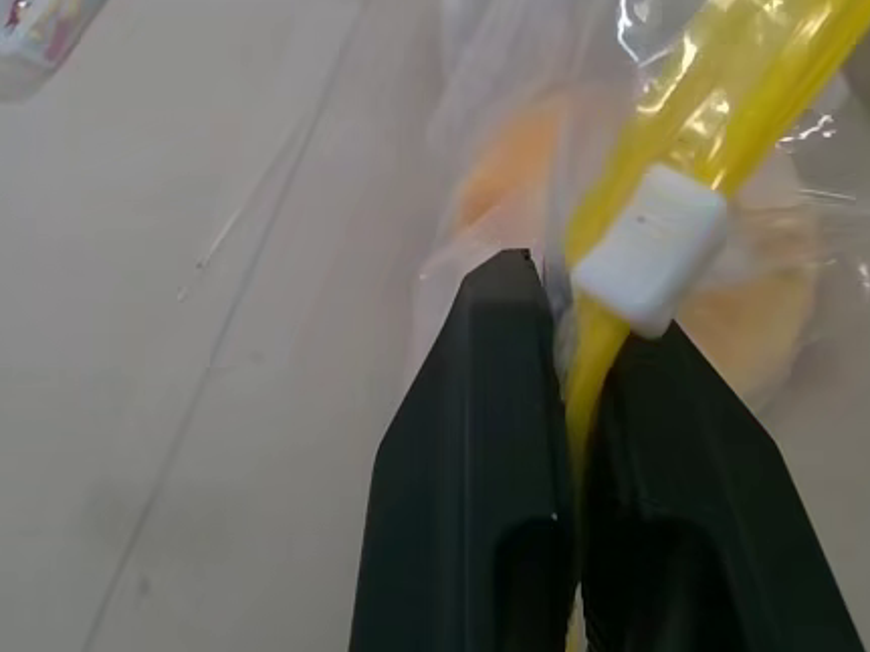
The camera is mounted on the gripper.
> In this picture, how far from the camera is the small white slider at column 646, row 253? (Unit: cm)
7 centimetres
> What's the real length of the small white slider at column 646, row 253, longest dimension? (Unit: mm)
13 millimetres
